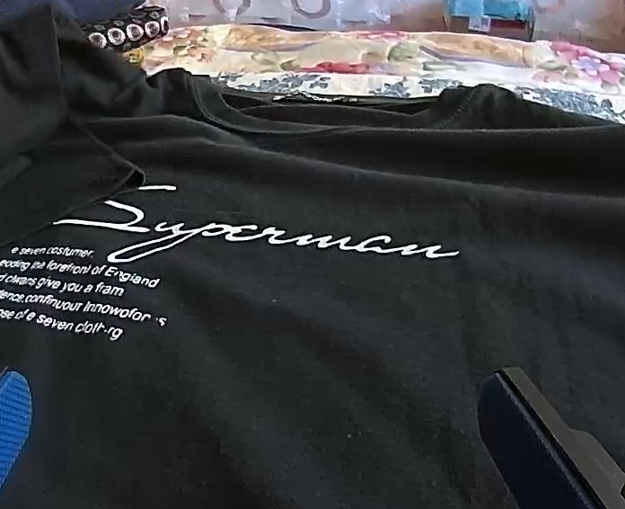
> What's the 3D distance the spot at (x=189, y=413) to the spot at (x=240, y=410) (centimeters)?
1.9
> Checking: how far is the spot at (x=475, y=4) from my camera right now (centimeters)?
172.7
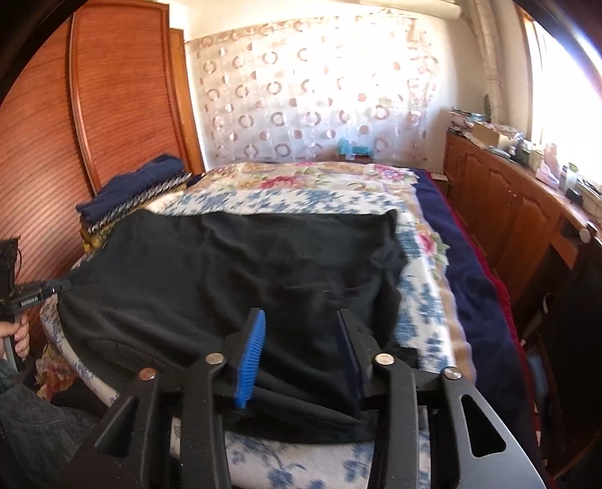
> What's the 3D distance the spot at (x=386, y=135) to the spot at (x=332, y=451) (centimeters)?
218.0
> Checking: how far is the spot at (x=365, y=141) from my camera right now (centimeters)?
187.0
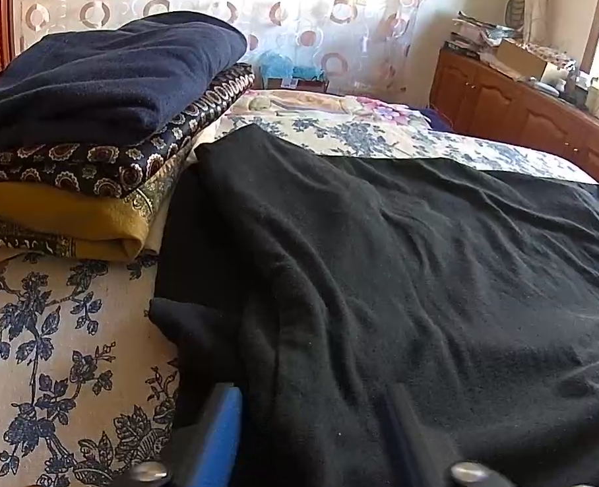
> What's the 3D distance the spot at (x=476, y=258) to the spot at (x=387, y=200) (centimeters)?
7.5
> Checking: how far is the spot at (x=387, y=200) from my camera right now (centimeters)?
27.9
